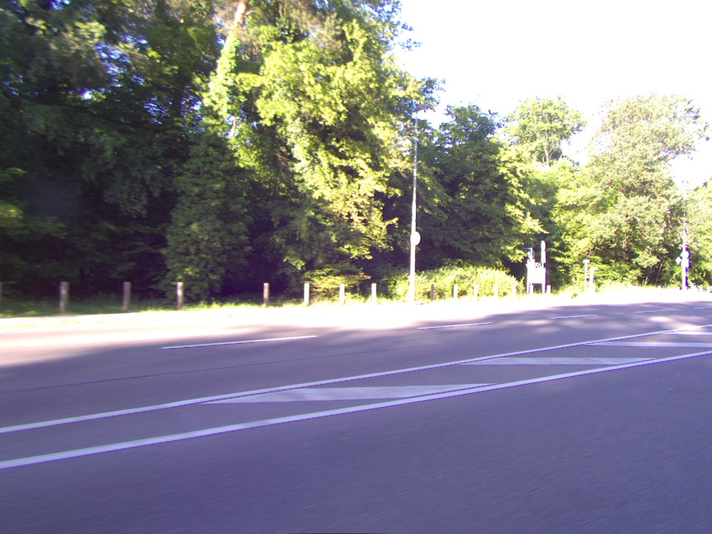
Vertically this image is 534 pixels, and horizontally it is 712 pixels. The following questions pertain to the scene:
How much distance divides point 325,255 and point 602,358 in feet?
43.7

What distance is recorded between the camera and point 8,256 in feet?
46.4

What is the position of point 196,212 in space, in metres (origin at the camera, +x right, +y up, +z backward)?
(-5.93, 1.95, -16.09)

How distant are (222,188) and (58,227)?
6.42m

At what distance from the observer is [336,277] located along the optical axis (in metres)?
19.5

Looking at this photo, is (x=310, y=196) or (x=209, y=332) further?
(x=310, y=196)

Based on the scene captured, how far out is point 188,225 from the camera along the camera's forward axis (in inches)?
615

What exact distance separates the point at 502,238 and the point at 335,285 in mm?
17542

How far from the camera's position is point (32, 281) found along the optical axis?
16.1 meters

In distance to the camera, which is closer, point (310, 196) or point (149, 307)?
point (149, 307)

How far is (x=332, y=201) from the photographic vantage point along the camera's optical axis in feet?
64.9

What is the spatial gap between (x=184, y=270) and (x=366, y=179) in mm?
7991

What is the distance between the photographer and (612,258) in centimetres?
4151

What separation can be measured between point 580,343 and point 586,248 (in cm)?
3222

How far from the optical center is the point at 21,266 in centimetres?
1458

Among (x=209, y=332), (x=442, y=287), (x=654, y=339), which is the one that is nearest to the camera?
(x=209, y=332)

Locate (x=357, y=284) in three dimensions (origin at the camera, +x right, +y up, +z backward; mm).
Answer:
(36, -858, -22759)

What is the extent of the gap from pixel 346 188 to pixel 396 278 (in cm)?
555

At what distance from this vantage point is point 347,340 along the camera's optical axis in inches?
342

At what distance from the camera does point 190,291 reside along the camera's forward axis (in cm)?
1600

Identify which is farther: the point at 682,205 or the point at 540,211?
the point at 540,211

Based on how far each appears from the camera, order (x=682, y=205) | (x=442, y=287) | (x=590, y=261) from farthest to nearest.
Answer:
(x=590, y=261), (x=682, y=205), (x=442, y=287)

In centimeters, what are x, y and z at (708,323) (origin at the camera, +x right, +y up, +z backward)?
(1093, -168, -1395)
